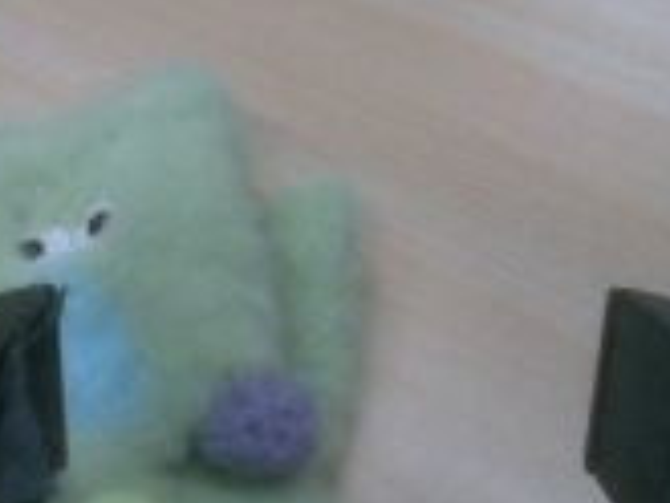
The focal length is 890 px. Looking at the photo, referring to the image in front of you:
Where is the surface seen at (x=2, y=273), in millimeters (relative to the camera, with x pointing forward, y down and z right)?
(147, 4, -57)

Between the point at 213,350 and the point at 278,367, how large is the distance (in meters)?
0.010

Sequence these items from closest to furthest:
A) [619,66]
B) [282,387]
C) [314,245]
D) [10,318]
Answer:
[10,318] < [282,387] < [314,245] < [619,66]

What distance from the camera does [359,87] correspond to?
182 millimetres

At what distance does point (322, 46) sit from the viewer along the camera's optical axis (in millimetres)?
188

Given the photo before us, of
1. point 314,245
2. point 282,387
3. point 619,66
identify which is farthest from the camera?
point 619,66

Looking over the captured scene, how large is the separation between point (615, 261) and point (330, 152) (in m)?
0.055

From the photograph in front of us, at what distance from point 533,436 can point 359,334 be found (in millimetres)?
32

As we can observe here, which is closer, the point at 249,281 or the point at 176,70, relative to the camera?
the point at 249,281

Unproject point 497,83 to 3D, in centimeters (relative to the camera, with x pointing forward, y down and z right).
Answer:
(18.1, -3.3, 3.2)

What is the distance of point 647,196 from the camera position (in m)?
0.164

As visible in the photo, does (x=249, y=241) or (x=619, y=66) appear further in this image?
(x=619, y=66)

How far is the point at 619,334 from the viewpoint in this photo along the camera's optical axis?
0.096 m

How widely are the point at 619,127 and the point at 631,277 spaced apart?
0.111ft

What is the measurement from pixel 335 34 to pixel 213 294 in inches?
2.97

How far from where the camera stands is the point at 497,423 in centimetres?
14.0

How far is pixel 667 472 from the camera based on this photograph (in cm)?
8.7

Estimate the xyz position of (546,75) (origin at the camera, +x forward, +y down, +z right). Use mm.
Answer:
(182, -35, 41)

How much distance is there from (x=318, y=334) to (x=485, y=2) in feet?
0.290

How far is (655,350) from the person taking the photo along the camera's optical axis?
89 mm

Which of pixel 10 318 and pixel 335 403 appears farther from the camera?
pixel 335 403

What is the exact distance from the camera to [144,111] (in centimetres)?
16.9

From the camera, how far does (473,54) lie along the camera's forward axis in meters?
0.186
